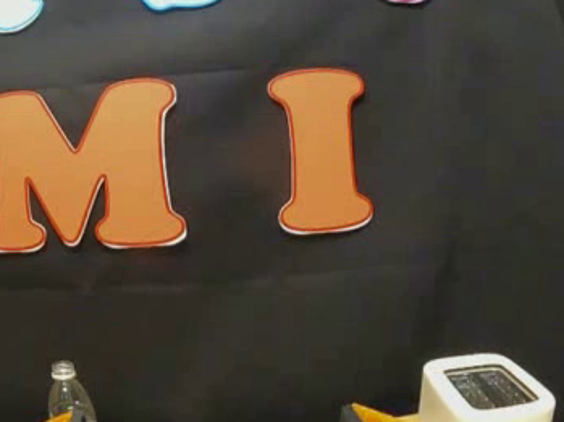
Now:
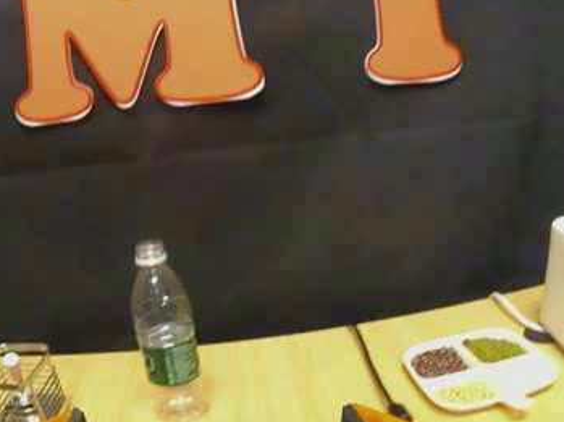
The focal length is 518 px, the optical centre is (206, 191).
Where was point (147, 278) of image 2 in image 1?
[60, 388]
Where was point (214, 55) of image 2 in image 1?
[144, 208]
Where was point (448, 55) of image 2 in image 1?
[359, 207]
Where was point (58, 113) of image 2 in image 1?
[18, 245]
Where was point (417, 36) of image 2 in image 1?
[330, 189]
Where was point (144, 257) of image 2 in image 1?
[58, 373]
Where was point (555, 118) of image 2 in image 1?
[468, 256]
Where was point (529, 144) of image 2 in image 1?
[438, 281]
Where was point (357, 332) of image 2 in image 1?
out of view
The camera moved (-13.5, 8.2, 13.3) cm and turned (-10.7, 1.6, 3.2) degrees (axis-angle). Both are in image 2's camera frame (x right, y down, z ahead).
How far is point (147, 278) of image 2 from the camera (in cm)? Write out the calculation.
Same point in image 1: (60, 388)
Lens distortion: too large to triangulate
Depth by eye ≈ 49.7 cm
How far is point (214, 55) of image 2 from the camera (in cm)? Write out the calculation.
Same point in image 1: (144, 208)
Lens distortion: too large to triangulate
Depth by eye ≈ 68.5 cm
